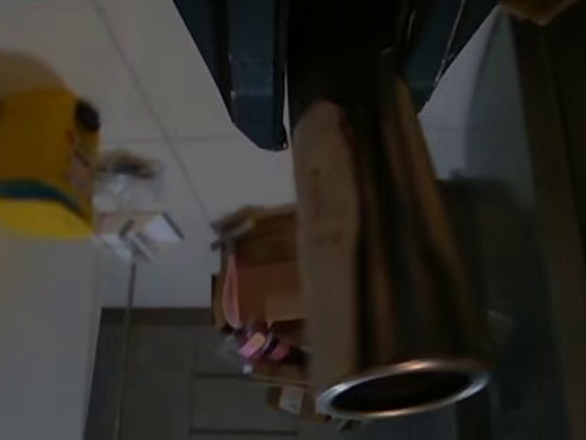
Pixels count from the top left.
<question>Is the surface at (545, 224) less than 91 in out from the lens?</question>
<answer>Yes.</answer>
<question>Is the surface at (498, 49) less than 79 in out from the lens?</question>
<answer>Yes.</answer>
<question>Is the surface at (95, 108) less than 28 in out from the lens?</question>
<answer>No.</answer>
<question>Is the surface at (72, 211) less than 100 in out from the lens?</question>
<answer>Yes.</answer>
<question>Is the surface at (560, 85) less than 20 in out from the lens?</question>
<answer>No.</answer>
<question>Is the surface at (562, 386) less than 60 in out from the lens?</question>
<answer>Yes.</answer>
